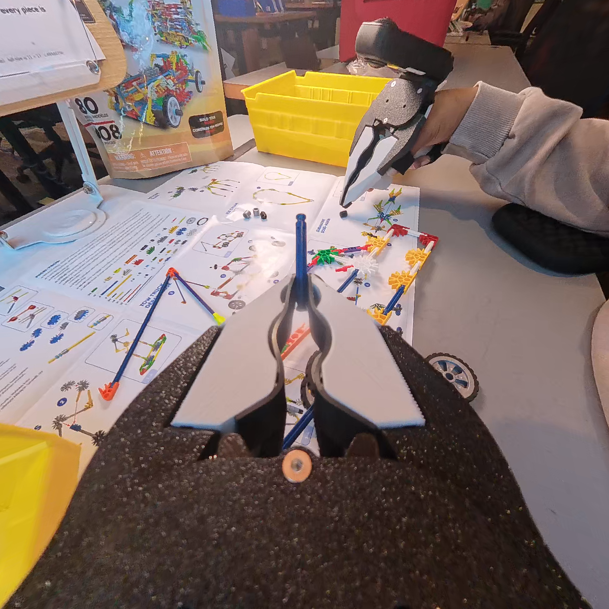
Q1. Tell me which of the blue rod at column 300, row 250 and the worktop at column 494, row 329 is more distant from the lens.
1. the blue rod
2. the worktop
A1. 2.

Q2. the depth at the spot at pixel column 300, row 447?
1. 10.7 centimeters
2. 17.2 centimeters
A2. 2.

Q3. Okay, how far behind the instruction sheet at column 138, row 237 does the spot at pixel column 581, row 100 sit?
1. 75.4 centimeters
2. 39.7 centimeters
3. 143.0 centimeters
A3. 2.

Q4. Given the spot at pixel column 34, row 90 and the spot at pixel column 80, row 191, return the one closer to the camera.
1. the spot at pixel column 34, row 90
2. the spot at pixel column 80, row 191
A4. 1.

